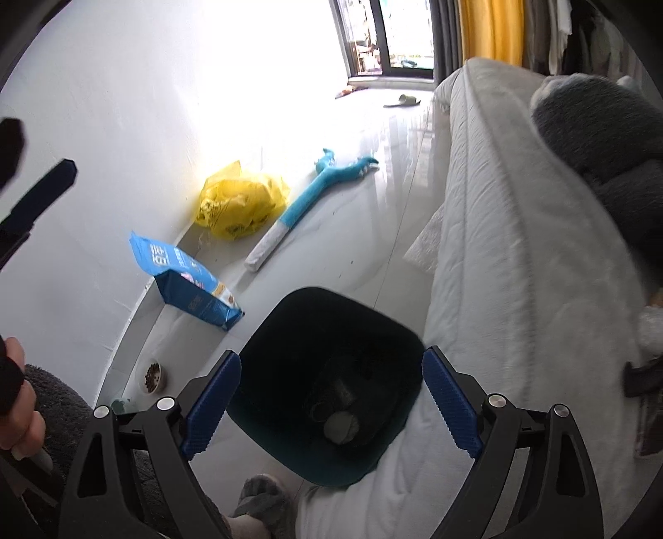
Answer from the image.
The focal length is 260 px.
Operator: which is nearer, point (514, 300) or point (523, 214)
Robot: point (514, 300)
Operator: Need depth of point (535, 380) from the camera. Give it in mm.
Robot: ~101 mm
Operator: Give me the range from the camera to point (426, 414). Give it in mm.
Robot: ~172 mm
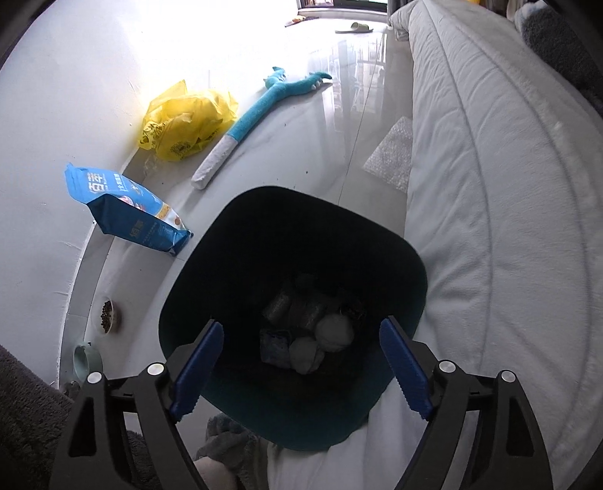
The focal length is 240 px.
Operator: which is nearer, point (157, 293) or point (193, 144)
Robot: point (157, 293)
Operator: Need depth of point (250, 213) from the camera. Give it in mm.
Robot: ~251 mm
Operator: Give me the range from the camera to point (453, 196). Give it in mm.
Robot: ~152 mm
